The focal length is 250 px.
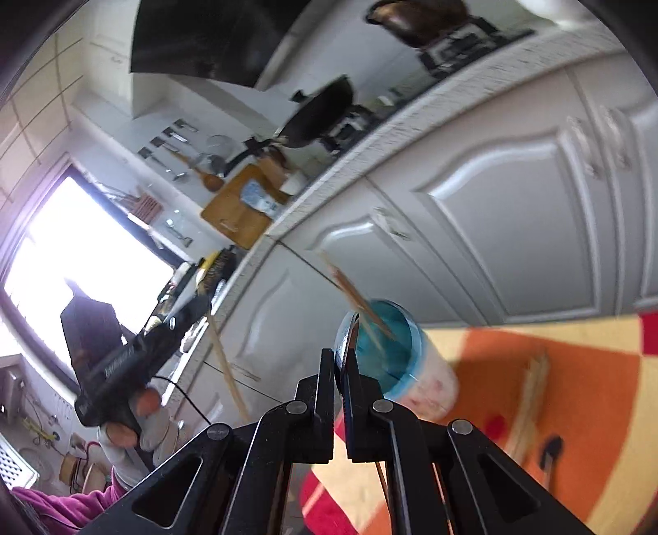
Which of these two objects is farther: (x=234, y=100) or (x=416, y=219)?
(x=234, y=100)

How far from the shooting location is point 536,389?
0.193 m

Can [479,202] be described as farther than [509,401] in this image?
Yes

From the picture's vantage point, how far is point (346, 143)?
56.1 centimetres

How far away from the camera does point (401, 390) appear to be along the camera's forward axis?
0.727 feet

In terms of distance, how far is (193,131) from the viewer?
0.932 meters

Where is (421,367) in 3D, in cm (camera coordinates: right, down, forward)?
(8.6, 7.2, 22.4)

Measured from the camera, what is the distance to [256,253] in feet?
2.516

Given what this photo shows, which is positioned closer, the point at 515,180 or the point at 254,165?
the point at 515,180

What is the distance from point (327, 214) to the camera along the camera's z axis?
2.004 feet

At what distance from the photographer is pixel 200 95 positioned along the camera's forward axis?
2.712ft

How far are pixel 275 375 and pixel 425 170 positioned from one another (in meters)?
0.706

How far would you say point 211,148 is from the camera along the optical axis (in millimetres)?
977

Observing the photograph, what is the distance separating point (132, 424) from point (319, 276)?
2.598 ft

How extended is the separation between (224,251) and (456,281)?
917 mm

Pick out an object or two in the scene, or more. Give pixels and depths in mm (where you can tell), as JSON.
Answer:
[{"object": "blue cup", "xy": [394, 350], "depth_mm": 301}, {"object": "metal spoon", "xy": [348, 333]}, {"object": "dark utensil", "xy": [551, 450]}]

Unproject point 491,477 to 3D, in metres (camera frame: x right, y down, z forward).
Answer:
(0.046, 0.053, 0.047)

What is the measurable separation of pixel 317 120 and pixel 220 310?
604 mm
